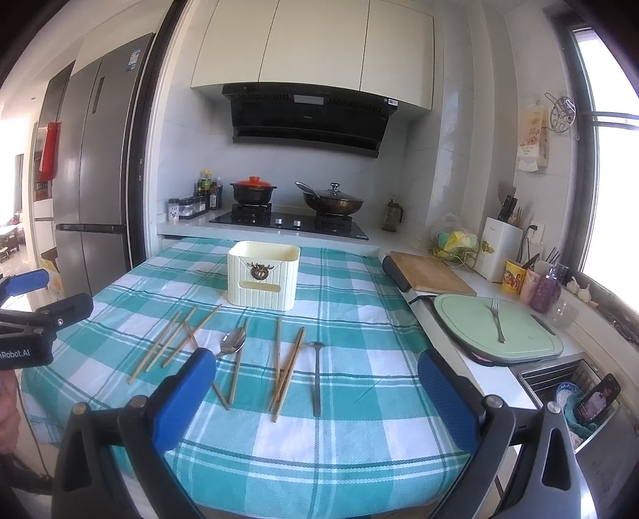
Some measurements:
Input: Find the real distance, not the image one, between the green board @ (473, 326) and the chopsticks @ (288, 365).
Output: 39.0 centimeters.
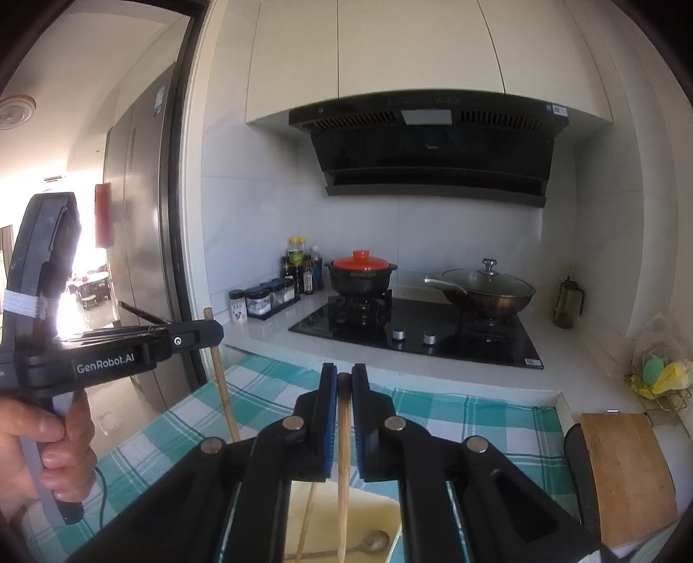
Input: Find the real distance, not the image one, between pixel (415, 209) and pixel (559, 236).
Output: 62.6 centimeters.
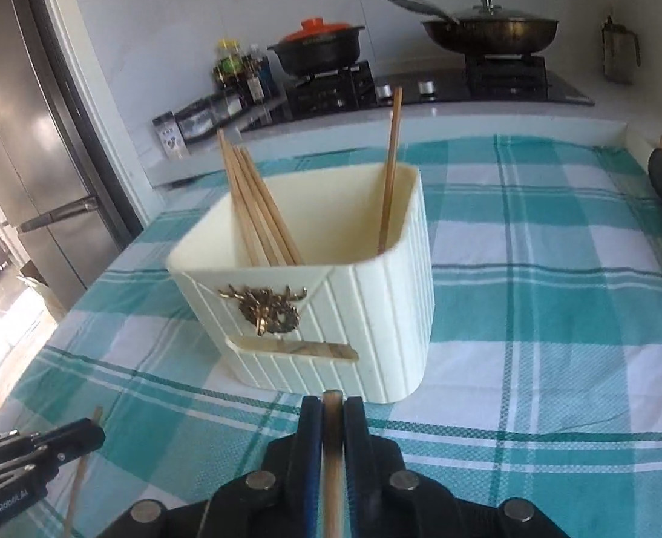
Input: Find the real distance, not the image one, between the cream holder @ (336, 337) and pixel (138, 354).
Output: 26.6 centimeters.
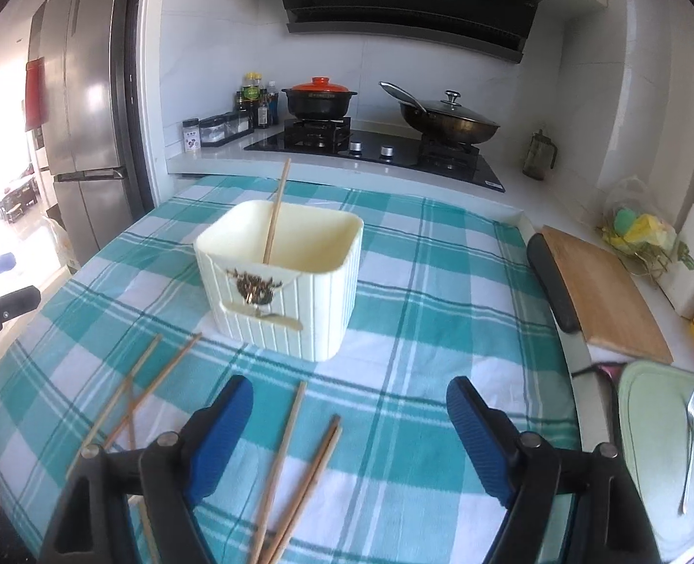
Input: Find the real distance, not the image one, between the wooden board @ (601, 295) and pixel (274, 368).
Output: 48.2 centimeters.
